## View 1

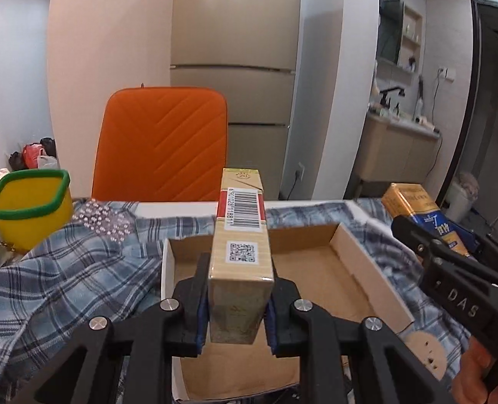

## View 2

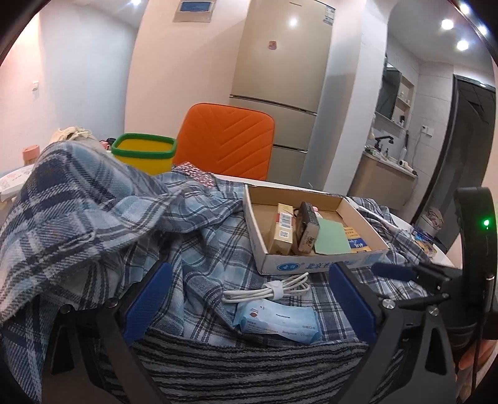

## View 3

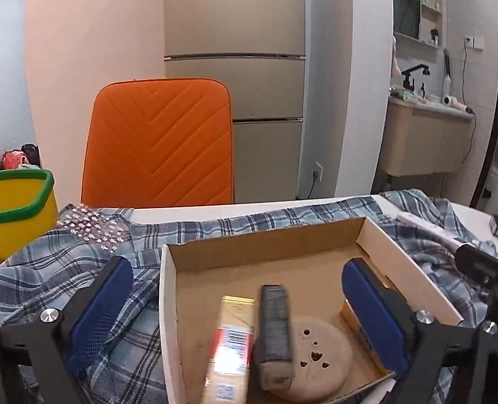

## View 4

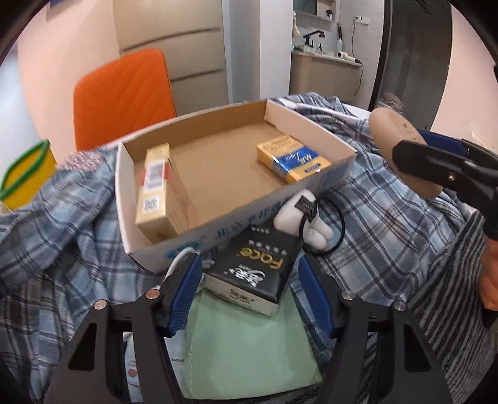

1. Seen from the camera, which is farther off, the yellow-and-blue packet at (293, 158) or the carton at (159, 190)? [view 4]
Between the yellow-and-blue packet at (293, 158) and the carton at (159, 190), the object deeper in the scene is the yellow-and-blue packet.
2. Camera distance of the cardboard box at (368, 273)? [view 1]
The distance between the camera and the cardboard box at (368, 273) comes out to 26 cm.
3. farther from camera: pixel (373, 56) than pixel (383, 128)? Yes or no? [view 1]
no
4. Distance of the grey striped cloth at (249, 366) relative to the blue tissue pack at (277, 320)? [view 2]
The 3D distance between the blue tissue pack at (277, 320) and the grey striped cloth at (249, 366) comes to 5 cm.
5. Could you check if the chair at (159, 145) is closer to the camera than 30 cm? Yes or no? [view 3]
no
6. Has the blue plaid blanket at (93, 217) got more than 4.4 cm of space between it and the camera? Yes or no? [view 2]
yes
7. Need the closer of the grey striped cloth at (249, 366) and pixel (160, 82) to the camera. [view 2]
Of the grey striped cloth at (249, 366) and pixel (160, 82), the lower depth value goes to the grey striped cloth at (249, 366).
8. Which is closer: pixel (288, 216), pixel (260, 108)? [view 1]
Comparing how far pixel (288, 216) and pixel (260, 108) are from the camera, the nearer is pixel (288, 216).
